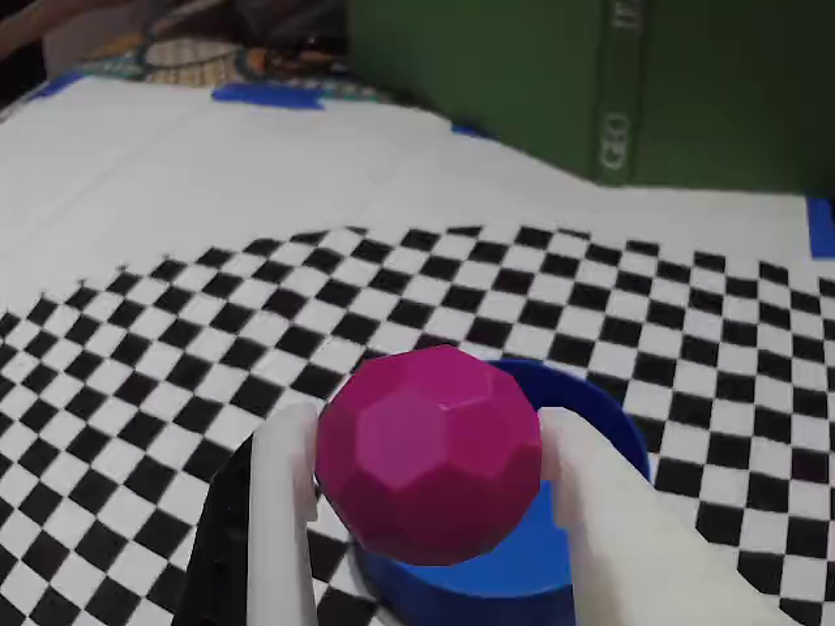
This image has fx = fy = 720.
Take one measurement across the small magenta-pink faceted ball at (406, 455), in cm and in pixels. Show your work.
True size ≈ 3.6 cm
Endpoints: (317, 455), (540, 455)
Apparent size = 540 - 317 = 223 px
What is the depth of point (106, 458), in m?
0.265
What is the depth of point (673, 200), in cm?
44.0
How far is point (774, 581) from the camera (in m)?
0.228
